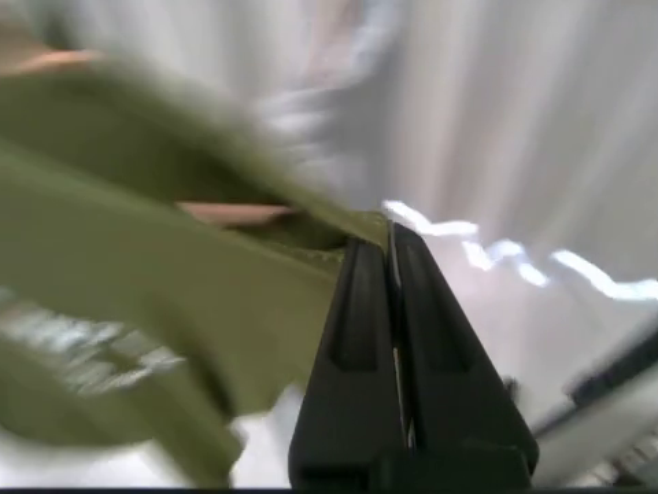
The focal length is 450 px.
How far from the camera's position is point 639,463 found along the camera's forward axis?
32.36 inches

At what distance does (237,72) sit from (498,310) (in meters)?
1.002

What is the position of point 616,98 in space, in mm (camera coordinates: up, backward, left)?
(299, -866, -577)

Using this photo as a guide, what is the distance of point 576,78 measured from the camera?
87.0 centimetres

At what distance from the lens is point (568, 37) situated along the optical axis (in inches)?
32.14

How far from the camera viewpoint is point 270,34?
1.096 meters

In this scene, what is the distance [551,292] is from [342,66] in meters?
0.904

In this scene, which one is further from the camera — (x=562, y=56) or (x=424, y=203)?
(x=424, y=203)

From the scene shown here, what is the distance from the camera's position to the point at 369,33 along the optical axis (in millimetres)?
992

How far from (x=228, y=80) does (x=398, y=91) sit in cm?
49.4

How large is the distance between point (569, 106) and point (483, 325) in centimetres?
62.0

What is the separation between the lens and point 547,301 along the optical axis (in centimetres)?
131.3

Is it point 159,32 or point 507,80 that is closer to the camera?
point 507,80

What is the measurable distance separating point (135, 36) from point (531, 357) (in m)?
1.410

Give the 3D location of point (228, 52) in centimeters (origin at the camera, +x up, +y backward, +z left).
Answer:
(51.3, -118.6, 26.6)

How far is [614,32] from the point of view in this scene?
30.88 inches

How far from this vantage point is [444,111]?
1077 mm

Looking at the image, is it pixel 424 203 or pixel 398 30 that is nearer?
pixel 398 30

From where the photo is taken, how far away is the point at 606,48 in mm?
810

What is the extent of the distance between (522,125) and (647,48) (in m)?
0.274

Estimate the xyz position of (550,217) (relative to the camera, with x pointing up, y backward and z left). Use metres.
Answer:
(0.080, -1.195, -0.607)
